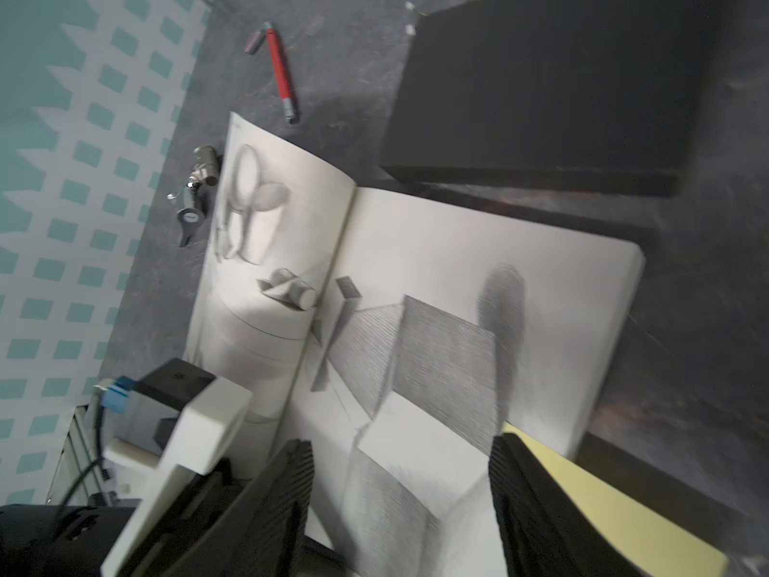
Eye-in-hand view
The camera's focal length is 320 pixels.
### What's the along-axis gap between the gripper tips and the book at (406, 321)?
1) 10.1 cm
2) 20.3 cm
1

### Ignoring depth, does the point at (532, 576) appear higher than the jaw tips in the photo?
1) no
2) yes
1

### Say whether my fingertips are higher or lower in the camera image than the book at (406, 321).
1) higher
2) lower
2

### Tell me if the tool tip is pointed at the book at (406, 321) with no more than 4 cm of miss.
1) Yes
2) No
1

